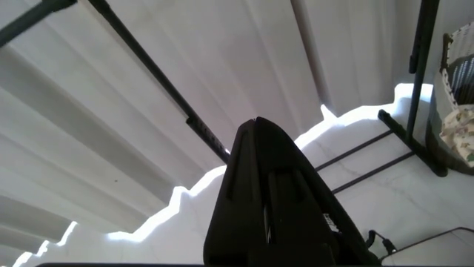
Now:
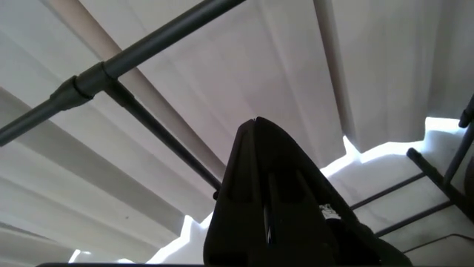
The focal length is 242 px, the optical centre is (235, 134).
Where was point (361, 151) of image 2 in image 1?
[337, 116]
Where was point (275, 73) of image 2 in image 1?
[246, 28]
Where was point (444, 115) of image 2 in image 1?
[409, 79]
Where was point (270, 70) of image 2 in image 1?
[241, 24]
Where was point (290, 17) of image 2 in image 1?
out of view
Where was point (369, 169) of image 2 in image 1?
[344, 131]
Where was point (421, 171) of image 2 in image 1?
[388, 129]
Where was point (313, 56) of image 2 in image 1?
[279, 12]
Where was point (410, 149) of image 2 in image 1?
[380, 110]
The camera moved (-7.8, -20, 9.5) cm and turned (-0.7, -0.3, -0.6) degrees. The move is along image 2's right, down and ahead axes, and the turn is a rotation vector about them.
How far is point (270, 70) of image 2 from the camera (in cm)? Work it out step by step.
Match in image 1: (241, 24)
Lens distortion: small
Corrected for the turn = (241, 24) rotated by (0.7, 0.3, 0.6) degrees = (243, 20)
Shift in y = 20 - 70 = -50 px
Pixels from centre = 20 - 134 = -114 px
Depth = (focal length * move down - pixels from centre * move ahead) / shift = (242 * (-20) - (-114) * 9.5) / (-50) = (-4840 - (-1083)) / (-50) = -3757 / (-50) = 75.1 cm
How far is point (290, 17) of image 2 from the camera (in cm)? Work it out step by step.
Match in image 1: out of view, so can't triangulate
Depth ~ 65.1 cm
